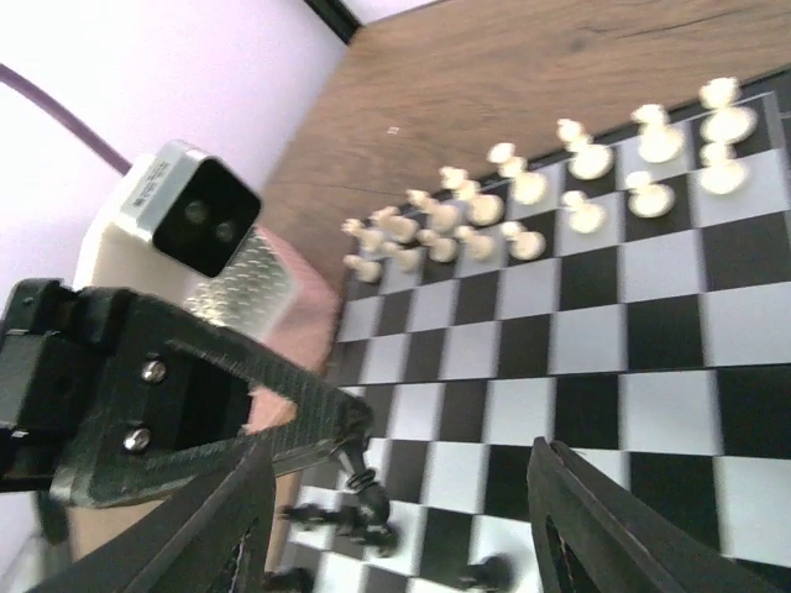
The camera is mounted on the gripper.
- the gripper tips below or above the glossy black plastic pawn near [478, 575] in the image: above
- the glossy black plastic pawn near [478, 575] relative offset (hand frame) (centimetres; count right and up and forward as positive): (3.1, -10.6, 5.2)
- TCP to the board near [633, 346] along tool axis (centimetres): 10.5
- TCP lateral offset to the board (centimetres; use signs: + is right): 9.9
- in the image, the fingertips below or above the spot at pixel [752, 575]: above
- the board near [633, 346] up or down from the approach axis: down
